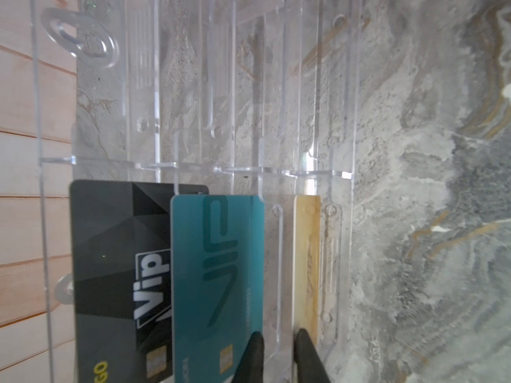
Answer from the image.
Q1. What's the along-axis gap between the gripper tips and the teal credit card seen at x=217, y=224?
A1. 31 mm

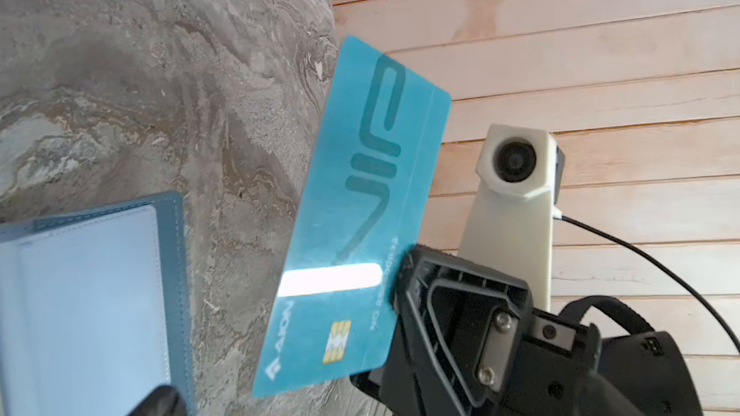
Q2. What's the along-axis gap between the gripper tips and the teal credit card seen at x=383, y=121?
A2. 52 mm

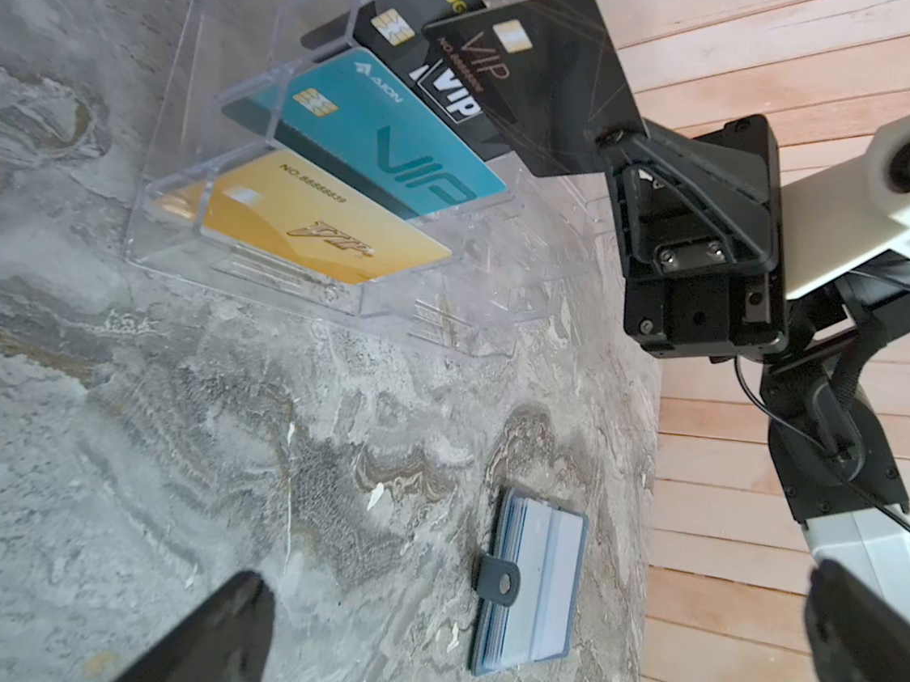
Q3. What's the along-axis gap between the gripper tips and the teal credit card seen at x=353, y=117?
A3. 115 mm

